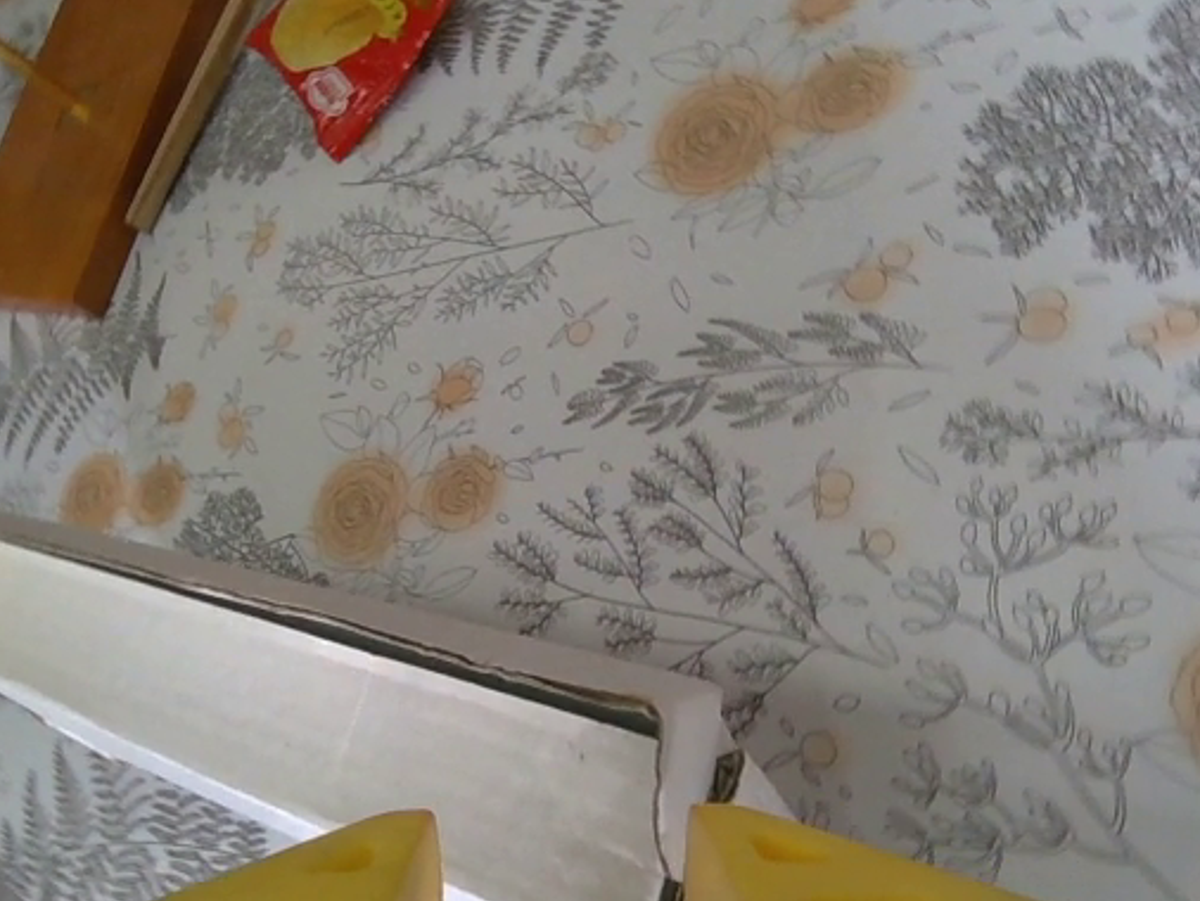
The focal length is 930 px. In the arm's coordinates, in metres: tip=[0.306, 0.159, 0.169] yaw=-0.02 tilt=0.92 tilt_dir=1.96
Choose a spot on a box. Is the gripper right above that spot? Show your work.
Box: at (311, 710)
Spot straight below the gripper: (651, 856)
Offset right in the image ≈ -0.055 m
Offset up in the image ≈ 0.022 m
Image right, in the arm's axes = (cos(yaw), sin(yaw)) = (cos(-0.02), sin(-0.02)) = (1.000, -0.020)
Image up, in the arm's axes = (-sin(yaw), cos(yaw)) = (0.020, 1.000)
Move = offset right × image right + offset up × image up = -0.055 × (1.000, -0.020) + 0.022 × (0.020, 1.000) = (-0.055, 0.023) m
New position = tip + move = (0.306, 0.159) + (-0.055, 0.023) = (0.251, 0.182) m
Distance to move = √((-0.055)² + 0.023²) = 0.060 m
Lined up (within 0.02 m)? 0.060 ≥ 0.02, so no
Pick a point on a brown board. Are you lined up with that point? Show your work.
Brown board: at (48, 240)
Spot straight below the gripper: (651, 856)
Offset right in the image ≈ -0.330 m
Offset up in the image ≈ 0.279 m
Image right, in the arm's axes = (cos(yaw), sin(yaw)) = (cos(-0.02), sin(-0.02)) = (1.000, -0.020)
Image up, in the arm's axes = (-sin(yaw), cos(yaw)) = (0.020, 1.000)
Move = offset right × image right + offset up × image up = -0.330 × (1.000, -0.020) + 0.279 × (0.020, 1.000) = (-0.324, 0.286) m
New position = tip + move = (0.306, 0.159) + (-0.324, 0.286) = (-0.018, 0.445) m
Distance to move = √((-0.324)² + 0.286²) = 0.432 m
Lined up (within 0.02 m)? 0.432 ≥ 0.02, so no
